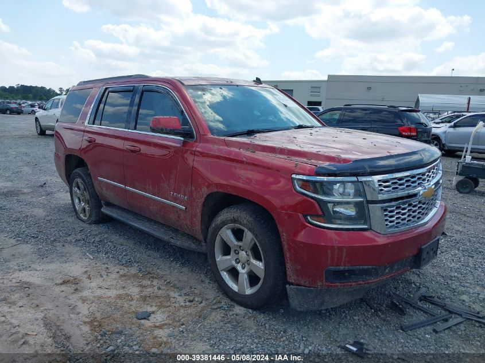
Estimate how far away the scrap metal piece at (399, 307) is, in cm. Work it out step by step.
Opposite edges: (391, 300), (406, 314)
Physical span ≈ 17.5 cm
Span in the image = √((406 - 391)² + (314 - 300)²) = 21 px
Focal length ≈ 390 px
Distance from the camera = focal length × physical span / span in the image = 390 × 17.5 / 21 = 325.0 cm
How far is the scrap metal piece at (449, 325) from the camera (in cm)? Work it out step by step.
Opposite edges: (433, 331), (464, 317)
Physical span ≈ 27.0 cm
Span in the image = √((464 - 433)² + (331 - 317)²) = 34 px
Distance from the camera = focal length × physical span / span in the image = 390 × 27.0 / 34 = 309.7 cm
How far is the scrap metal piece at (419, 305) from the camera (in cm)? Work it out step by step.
Opposite edges: (396, 294), (435, 316)
Physical span ≈ 39.0 cm
Span in the image = √((435 - 396)² + (316 - 294)²) = 45 px
Distance from the camera = focal length × physical span / span in the image = 390 × 39.0 / 45 = 338.0 cm
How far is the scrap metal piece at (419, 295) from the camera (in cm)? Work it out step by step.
Opposite edges: (425, 287), (412, 301)
Physical span ≈ 17.6 cm
Span in the image = √((425 - 412)² + (301 - 287)²) = 19 px
Distance from the camera = focal length × physical span / span in the image = 390 × 17.6 / 19 = 361.3 cm
